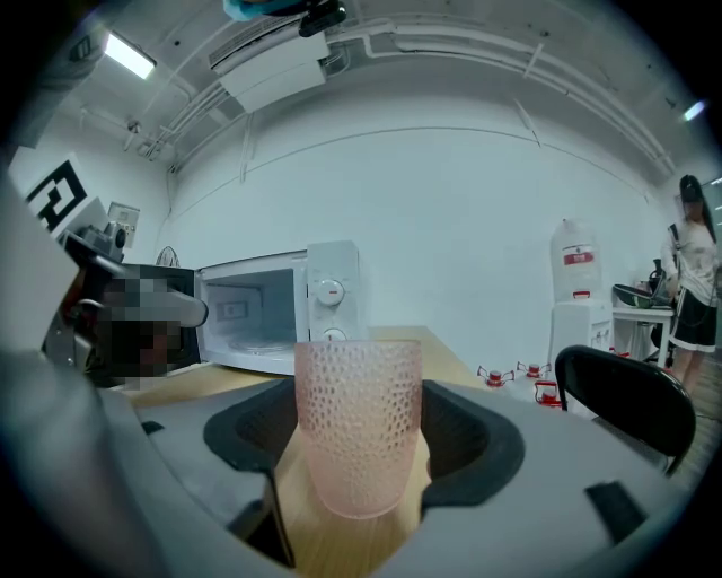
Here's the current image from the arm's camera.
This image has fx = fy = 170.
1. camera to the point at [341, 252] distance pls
25.3 centimeters
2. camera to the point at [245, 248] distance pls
111.6 centimeters
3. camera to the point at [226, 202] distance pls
118.9 centimeters
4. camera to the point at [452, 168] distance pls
85.6 centimeters
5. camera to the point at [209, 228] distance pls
122.3 centimeters
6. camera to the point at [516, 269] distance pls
78.0 centimeters
